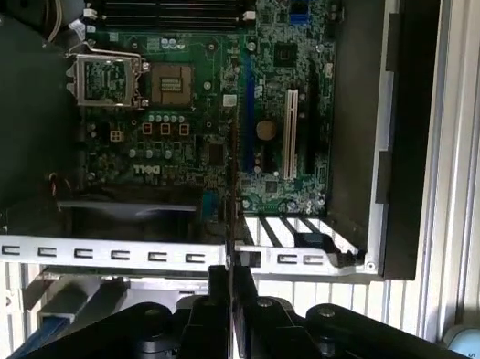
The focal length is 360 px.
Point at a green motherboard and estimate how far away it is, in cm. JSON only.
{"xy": [230, 39], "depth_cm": 35.0}
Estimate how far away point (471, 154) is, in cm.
36.4
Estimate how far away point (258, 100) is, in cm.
35.6
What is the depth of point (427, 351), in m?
0.09
